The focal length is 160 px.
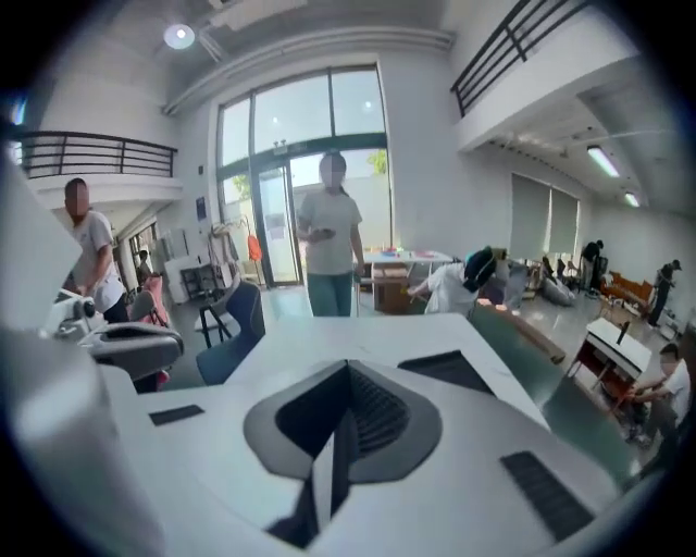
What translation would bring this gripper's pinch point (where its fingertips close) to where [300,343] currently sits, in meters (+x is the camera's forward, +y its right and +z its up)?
(0.428, -0.167, -0.165)

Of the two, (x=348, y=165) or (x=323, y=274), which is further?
(x=348, y=165)

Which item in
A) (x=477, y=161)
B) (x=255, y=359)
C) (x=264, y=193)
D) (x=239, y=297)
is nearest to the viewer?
(x=255, y=359)

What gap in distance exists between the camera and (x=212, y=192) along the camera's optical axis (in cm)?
260.8

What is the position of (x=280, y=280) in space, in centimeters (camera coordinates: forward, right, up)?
(344.7, -155.9, 0.0)

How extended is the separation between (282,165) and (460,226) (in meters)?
3.438

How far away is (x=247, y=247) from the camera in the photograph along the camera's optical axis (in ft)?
10.367

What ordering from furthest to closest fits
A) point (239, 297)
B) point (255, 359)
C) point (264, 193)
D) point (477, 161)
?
point (264, 193), point (477, 161), point (239, 297), point (255, 359)

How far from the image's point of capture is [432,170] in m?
2.264

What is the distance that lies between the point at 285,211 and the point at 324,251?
2426 millimetres

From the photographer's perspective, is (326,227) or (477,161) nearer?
(326,227)

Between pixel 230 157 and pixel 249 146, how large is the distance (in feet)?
1.771

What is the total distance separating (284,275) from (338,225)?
271.2 centimetres

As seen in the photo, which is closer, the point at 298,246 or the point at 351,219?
the point at 351,219

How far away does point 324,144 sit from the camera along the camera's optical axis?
240.0cm

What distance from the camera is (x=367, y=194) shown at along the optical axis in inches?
107.80

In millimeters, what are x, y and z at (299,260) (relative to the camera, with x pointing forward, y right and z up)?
(3249, -1046, 398)

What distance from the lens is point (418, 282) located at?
2132mm

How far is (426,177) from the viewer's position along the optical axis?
2.323 m

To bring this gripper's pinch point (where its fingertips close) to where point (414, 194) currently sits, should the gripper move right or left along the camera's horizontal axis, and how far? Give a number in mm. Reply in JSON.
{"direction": "right", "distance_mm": 1061}

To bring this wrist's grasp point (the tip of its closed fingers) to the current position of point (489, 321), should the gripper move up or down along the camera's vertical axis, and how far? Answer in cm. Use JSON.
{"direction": "down", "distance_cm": 50.0}

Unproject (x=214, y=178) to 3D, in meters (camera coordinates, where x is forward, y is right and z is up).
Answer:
(2.592, -2.917, 2.169)

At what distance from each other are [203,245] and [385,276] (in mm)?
3919

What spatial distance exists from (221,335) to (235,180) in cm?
307.9

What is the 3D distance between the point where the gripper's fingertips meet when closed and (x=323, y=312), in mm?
1081

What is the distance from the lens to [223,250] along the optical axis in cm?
289.3

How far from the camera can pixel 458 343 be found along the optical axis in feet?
1.541
